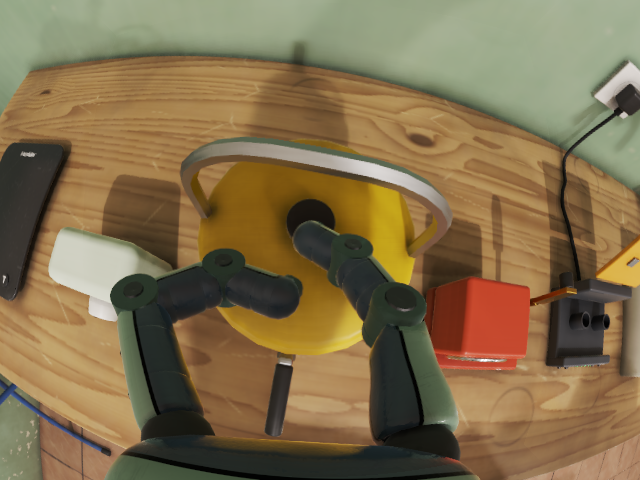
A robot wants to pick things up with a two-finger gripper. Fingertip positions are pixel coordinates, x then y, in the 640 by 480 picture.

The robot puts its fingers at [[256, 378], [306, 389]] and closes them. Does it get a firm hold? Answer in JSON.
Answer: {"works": true}

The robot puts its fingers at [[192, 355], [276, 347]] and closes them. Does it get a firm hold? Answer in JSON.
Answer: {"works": false, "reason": "finger_hits_object"}

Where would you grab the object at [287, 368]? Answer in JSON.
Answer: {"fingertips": [[257, 383], [304, 392]]}

